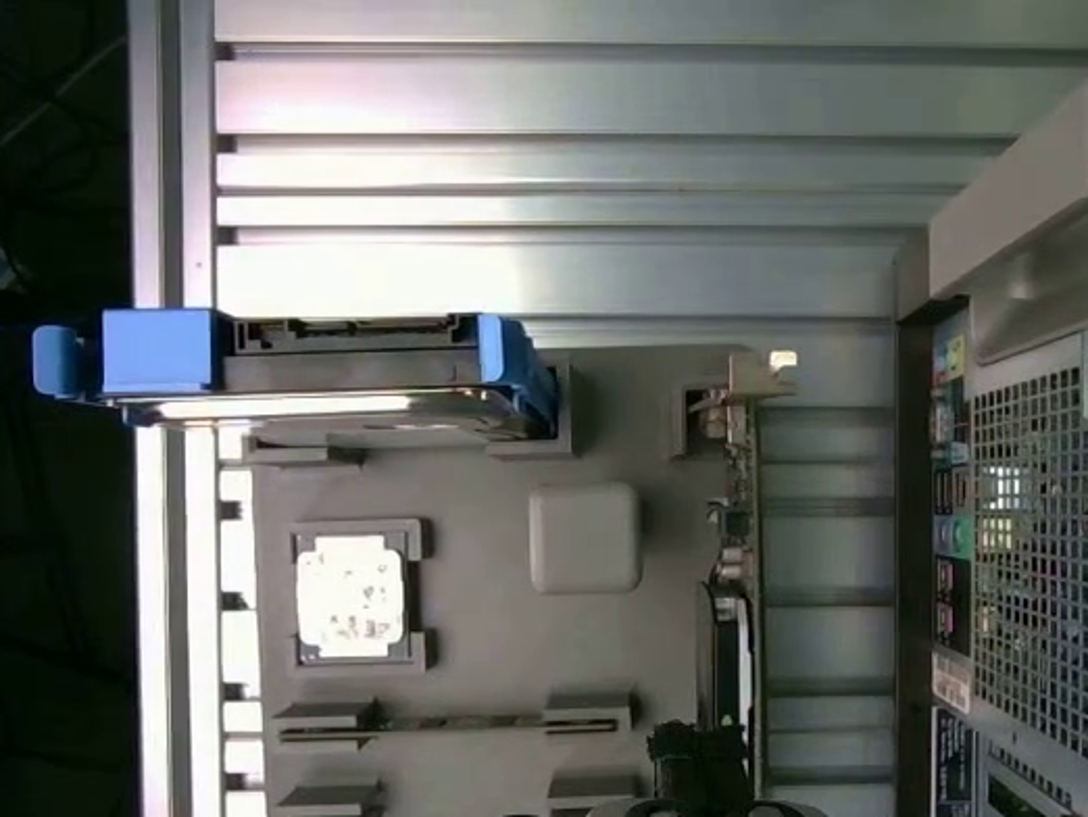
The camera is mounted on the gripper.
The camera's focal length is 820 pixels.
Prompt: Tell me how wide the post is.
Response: ~2.9 centimetres

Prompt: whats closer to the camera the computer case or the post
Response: the post

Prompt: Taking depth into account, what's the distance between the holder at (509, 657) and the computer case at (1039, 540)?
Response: ~21.5 centimetres

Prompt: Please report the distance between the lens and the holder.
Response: ~35.5 centimetres

